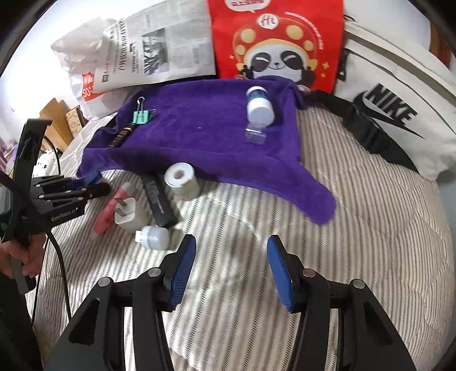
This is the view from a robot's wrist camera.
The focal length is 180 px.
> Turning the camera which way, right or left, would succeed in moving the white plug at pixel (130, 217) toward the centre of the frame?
left
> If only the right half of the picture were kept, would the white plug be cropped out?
yes
